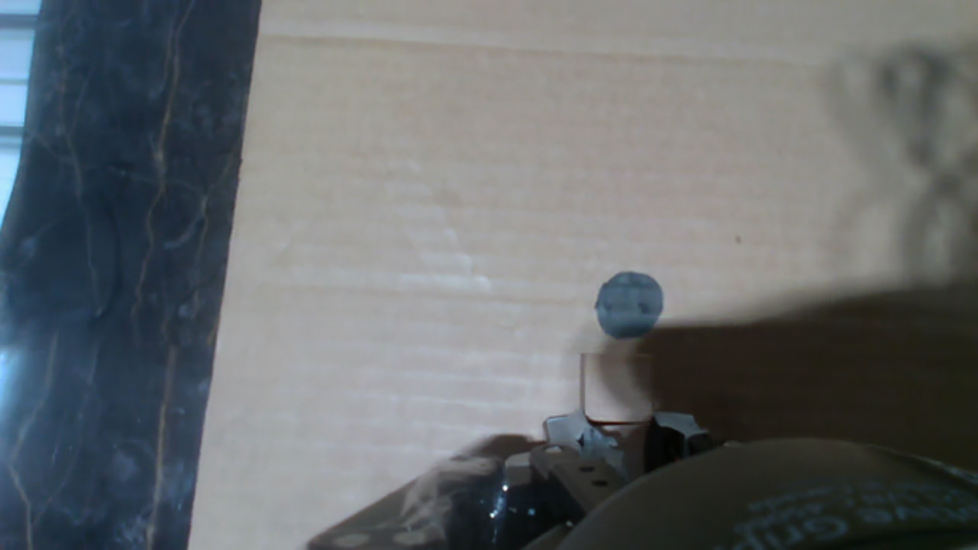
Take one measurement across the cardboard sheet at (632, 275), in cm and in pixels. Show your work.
Actual span ≈ 22.4 cm
Edges: (228, 275), (908, 275)
Span in the image = 908 - 228 = 680 px
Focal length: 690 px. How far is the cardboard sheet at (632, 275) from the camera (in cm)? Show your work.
Depth = focal length · actual span / span in the image = 690 · 22.4 / 680 = 22.7 cm
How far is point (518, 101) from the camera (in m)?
0.240
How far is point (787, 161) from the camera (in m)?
0.234
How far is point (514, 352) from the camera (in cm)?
22.5
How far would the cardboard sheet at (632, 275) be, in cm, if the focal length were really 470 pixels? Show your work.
Depth = focal length · actual span / span in the image = 470 · 22.4 / 680 = 15.5 cm
